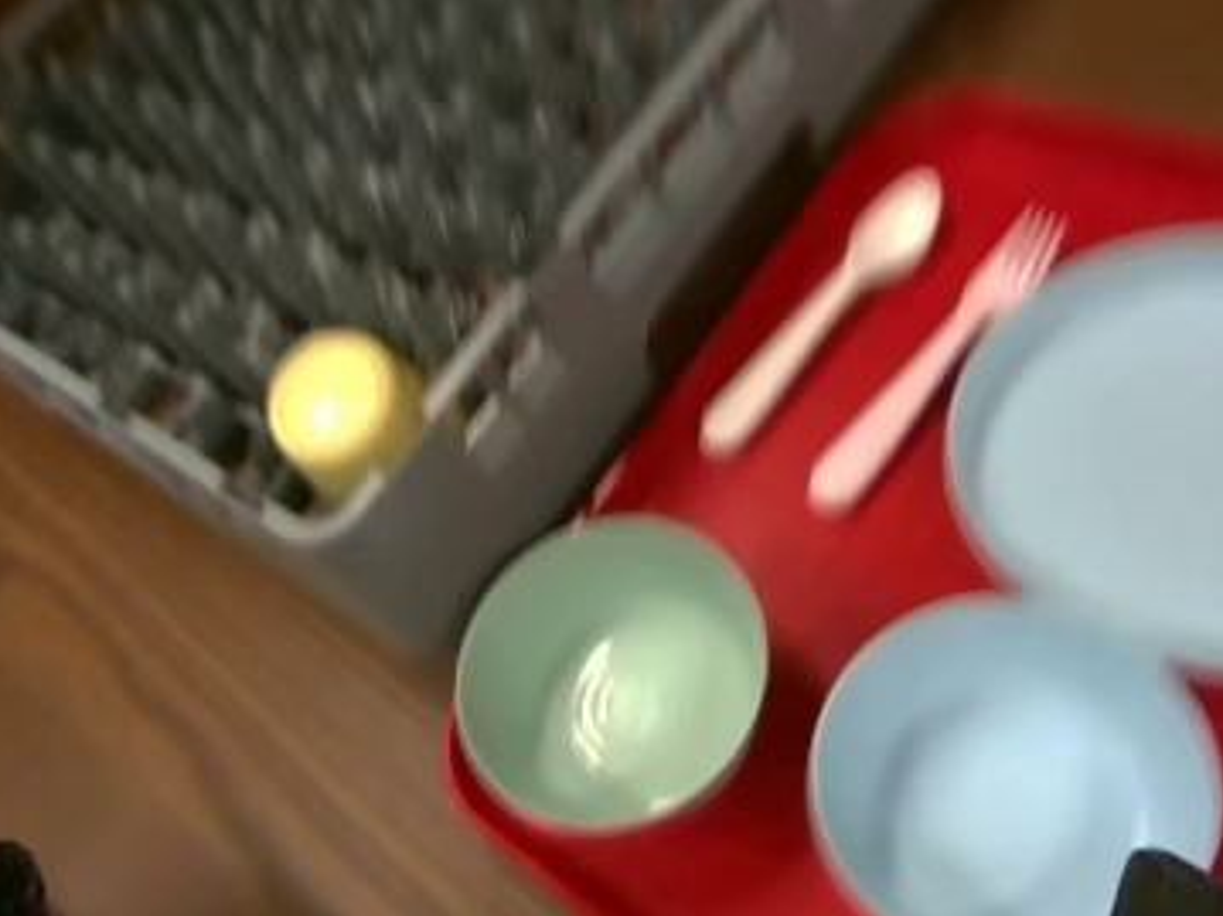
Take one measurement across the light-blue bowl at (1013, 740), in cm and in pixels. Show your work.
Real size ≈ 12.1 cm
Opposite edges: (867, 911), (1149, 654)
Apparent size = √((1149 - 867)² + (911 - 654)²) = 382 px
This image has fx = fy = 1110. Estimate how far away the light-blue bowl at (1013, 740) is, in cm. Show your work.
Depth = focal length × real size / apparent size = 1110 × 12.1 / 382 = 35.2 cm
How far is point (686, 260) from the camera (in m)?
0.505
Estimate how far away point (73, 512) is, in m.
0.611
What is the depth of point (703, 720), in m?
0.425
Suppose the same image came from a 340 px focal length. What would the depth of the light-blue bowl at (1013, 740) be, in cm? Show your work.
Depth = focal length × real size / apparent size = 340 × 12.1 / 382 = 10.8 cm
